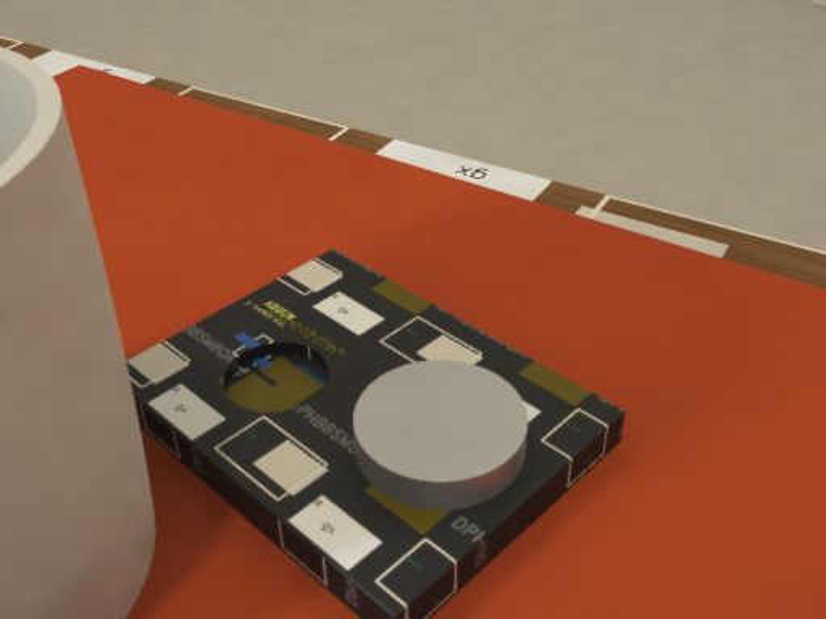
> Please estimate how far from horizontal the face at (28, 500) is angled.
88°
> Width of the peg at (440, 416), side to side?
0.044 metres
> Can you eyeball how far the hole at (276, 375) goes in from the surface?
0.005 metres
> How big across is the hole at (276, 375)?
0.030 metres
